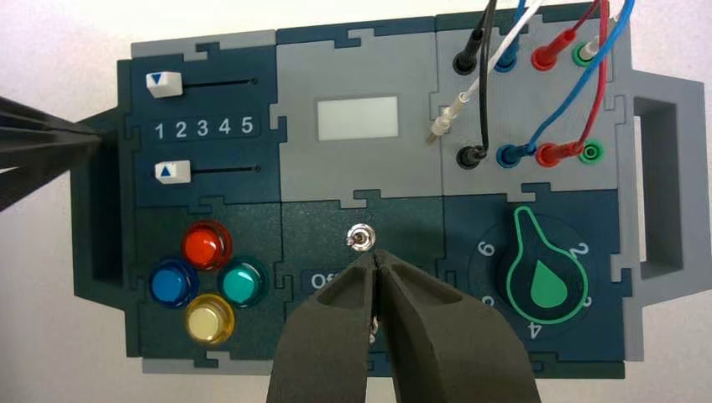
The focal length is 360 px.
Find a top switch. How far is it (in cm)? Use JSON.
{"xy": [359, 238], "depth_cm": 22.6}
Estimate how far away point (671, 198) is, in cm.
20.8
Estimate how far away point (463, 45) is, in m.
0.22
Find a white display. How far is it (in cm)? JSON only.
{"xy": [358, 118], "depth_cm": 22.7}
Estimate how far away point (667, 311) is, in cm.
26.0
